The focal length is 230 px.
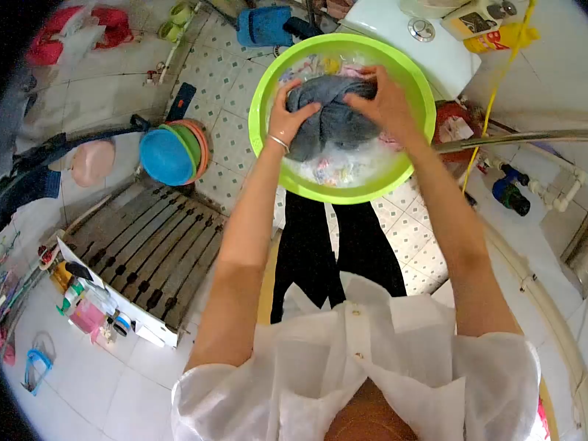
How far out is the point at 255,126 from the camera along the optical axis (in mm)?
524

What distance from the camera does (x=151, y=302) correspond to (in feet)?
2.069

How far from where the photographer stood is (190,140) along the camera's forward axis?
39.92 inches

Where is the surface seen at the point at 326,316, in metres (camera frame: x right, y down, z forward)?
(0.037, 0.115, 0.253)

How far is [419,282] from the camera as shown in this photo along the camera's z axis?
1486 mm

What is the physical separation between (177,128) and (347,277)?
41.71 inches

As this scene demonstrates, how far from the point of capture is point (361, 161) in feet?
1.944

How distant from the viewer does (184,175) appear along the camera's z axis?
1058 mm

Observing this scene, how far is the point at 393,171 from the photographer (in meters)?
0.602

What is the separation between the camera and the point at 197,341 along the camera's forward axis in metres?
0.224

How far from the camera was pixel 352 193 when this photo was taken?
0.629 meters

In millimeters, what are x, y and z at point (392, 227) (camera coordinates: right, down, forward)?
(600, 37, 1292)

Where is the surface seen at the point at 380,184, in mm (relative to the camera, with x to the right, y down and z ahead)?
(248, -107, 618)
